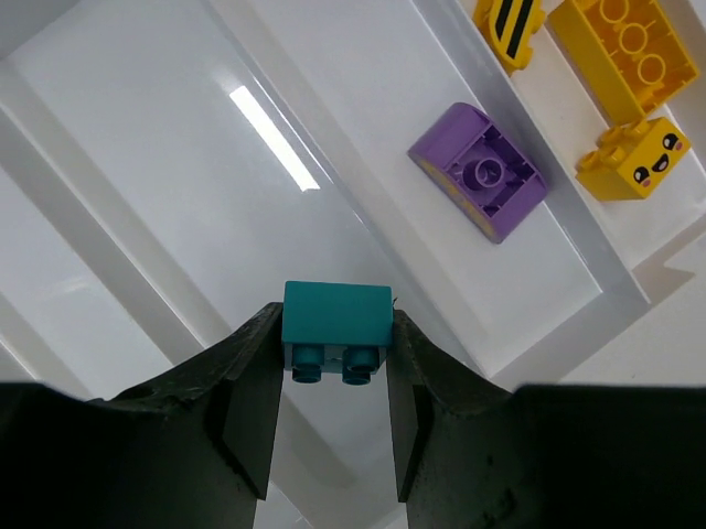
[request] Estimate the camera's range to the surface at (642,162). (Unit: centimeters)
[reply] 18.6 cm
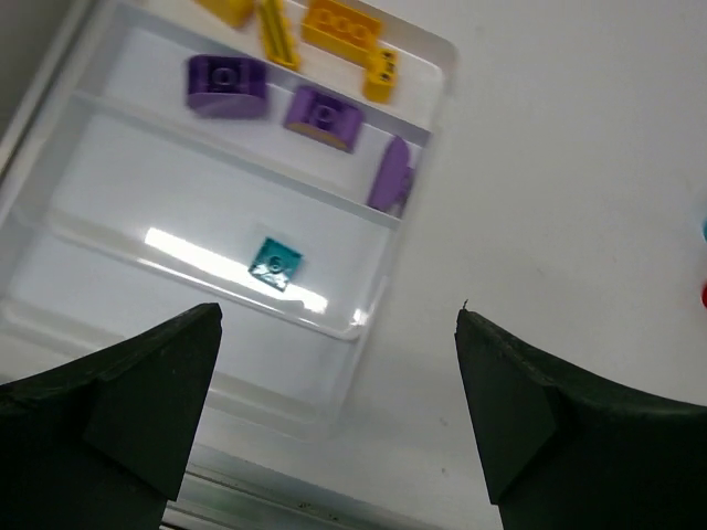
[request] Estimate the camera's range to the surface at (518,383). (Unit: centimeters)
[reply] 9.3 cm
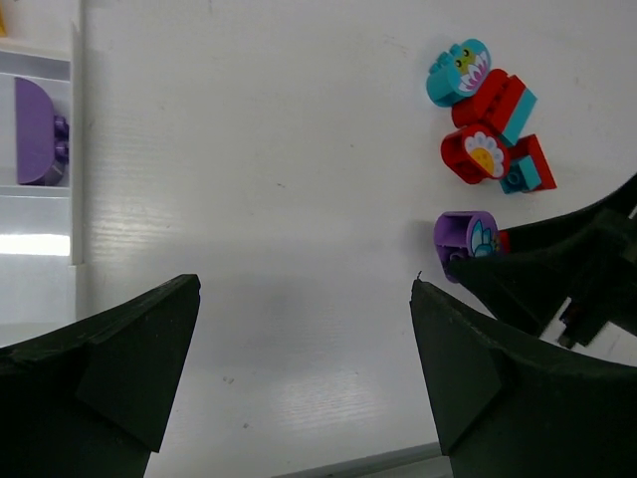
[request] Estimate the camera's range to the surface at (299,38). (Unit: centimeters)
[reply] 33.4 cm
